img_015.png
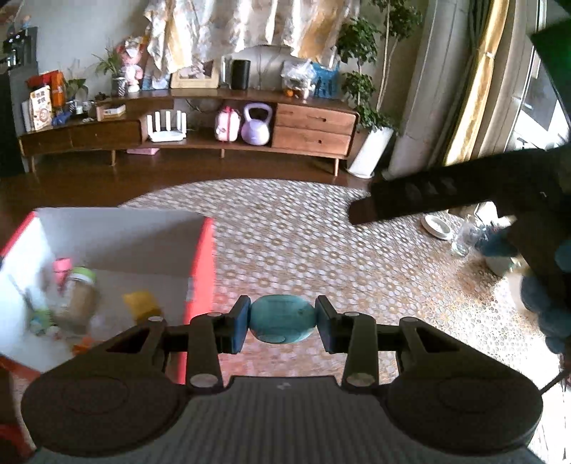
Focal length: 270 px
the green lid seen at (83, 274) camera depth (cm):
27.2
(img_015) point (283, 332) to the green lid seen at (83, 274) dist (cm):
29.6
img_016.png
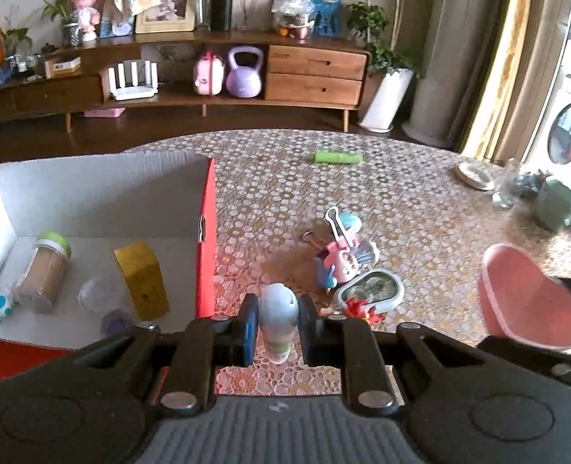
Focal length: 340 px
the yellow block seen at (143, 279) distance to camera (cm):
25.2
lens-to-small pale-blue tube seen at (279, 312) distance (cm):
13.6
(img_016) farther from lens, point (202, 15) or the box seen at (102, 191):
point (202, 15)
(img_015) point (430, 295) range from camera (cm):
39.1
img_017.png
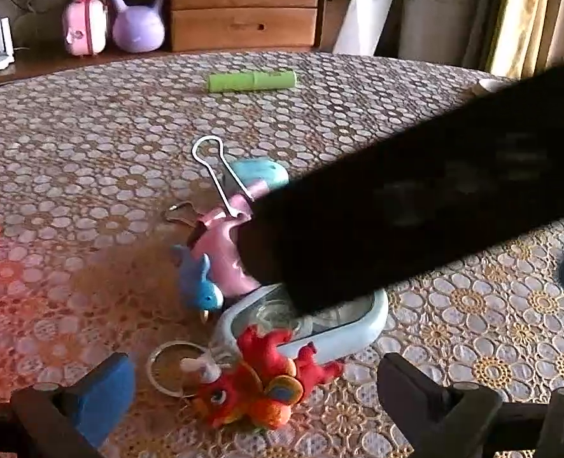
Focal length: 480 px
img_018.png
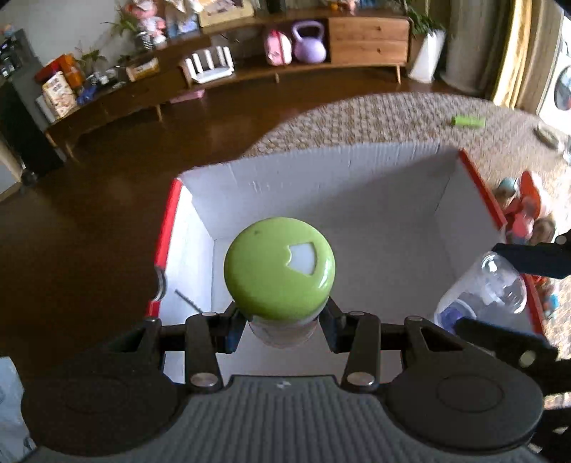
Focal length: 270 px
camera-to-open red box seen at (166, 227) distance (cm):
19.9
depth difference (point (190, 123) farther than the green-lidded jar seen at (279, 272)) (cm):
131.5
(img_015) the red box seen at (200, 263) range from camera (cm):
24.3
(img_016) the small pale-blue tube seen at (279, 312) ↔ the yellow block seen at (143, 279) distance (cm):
16.2
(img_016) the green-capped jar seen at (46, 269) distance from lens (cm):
27.0
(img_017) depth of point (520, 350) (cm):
20.8
